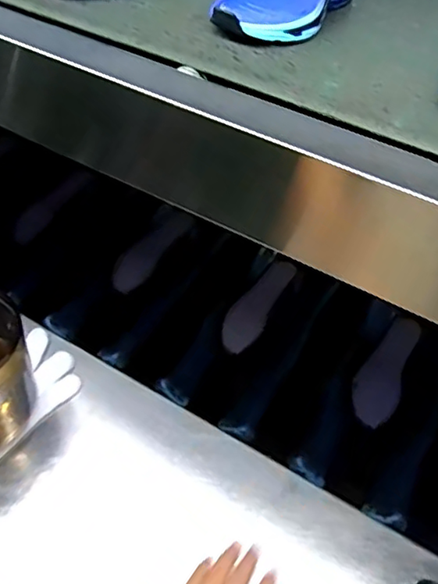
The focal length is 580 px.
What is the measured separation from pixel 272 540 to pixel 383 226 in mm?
417

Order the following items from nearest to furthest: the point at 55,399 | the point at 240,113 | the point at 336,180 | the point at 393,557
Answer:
the point at 240,113 < the point at 393,557 < the point at 55,399 < the point at 336,180

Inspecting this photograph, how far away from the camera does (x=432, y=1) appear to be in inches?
22.05

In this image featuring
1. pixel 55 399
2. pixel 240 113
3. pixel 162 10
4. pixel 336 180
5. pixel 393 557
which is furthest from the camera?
pixel 336 180

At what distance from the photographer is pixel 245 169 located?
78.3 cm

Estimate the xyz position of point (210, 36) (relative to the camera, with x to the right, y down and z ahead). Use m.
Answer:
(-0.007, -0.221, 0.476)

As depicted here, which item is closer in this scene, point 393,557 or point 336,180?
point 393,557

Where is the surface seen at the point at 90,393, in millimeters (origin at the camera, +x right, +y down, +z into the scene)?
(-150, 114, 718)

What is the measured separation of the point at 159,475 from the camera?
26.39 inches

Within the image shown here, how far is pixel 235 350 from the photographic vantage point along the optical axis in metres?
0.82

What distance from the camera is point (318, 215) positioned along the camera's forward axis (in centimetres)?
81.5

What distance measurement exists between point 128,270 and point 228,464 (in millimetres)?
322

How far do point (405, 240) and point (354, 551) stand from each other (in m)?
0.39

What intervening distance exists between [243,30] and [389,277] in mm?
476

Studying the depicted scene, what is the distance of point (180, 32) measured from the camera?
18.87 inches

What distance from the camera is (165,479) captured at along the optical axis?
66.9 centimetres

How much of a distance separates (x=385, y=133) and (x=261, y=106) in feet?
0.29

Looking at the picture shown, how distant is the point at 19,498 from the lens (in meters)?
0.66

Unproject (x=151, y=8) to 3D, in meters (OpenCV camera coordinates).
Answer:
(-0.063, -0.262, 0.506)

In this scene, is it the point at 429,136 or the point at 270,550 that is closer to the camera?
the point at 429,136

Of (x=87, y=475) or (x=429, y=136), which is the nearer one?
(x=429, y=136)

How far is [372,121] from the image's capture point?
0.40 meters

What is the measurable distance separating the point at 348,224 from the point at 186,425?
0.35 metres
